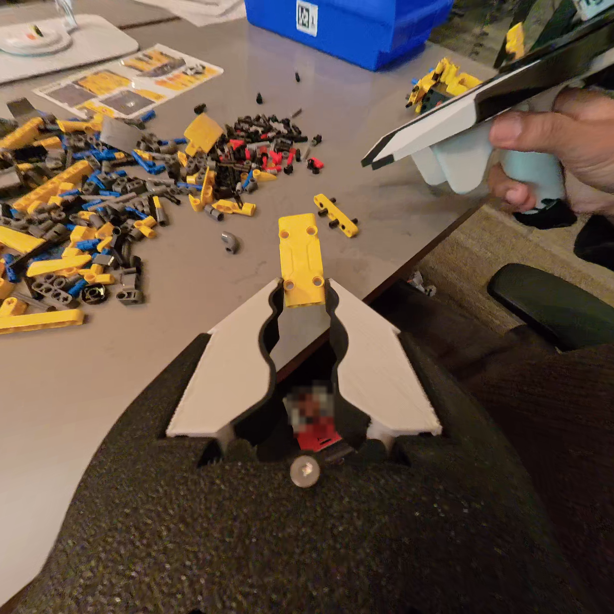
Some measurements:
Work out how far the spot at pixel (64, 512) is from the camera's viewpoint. The camera is 12.8 centimeters from the spot at pixel (64, 512).
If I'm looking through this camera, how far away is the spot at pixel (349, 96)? Around 35.1 centimeters.
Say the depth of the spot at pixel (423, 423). About 6.5 centimeters.
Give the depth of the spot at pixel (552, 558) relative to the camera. The spot at pixel (552, 558) sits about 4.4 centimeters away.
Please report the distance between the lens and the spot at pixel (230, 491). That's 4.9 centimeters.
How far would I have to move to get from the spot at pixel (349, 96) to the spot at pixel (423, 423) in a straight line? They're about 42.7 centimeters apart.
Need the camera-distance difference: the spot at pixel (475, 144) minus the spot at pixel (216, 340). Depth difference is 8.7 centimeters.
